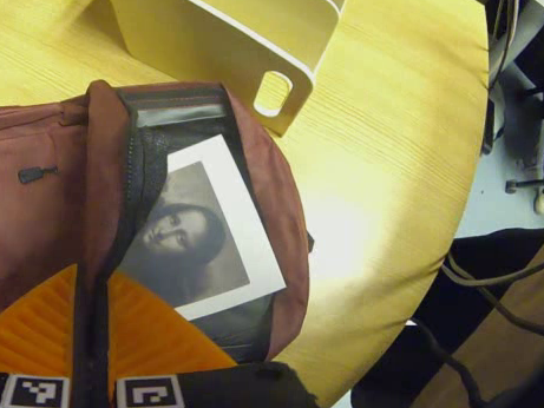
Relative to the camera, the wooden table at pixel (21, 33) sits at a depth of 36cm.
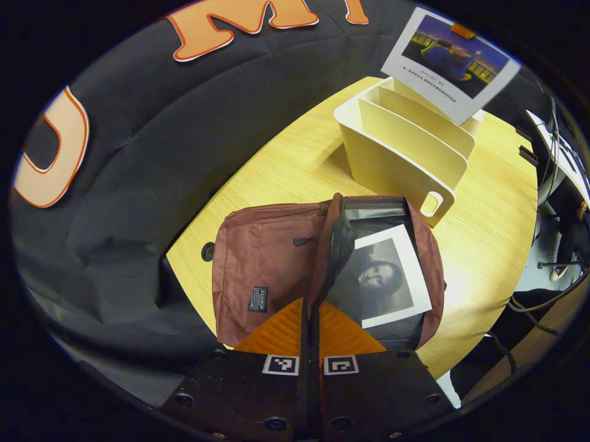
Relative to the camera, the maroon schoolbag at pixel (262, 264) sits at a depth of 33cm.
